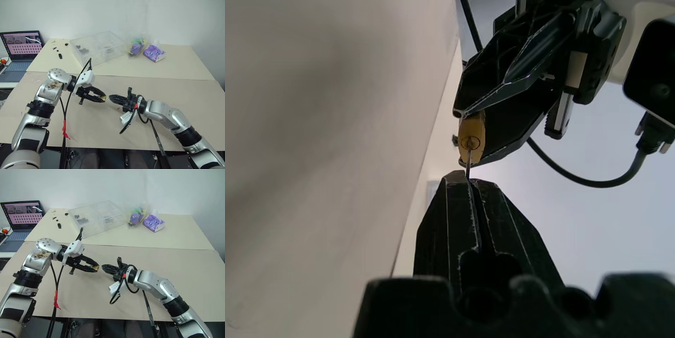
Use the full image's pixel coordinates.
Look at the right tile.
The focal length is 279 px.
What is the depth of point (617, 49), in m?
0.126
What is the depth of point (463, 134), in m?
0.104
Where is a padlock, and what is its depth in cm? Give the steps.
Location: (470, 140)
Edges: (471, 117), (471, 164)
Span in pixels = 164 - 117 = 47 px
Actual span: about 1.8 cm
Depth = focal length * actual span / span in pixels = 279 * 1.8 / 47 = 10.7 cm
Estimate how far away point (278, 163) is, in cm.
14.2
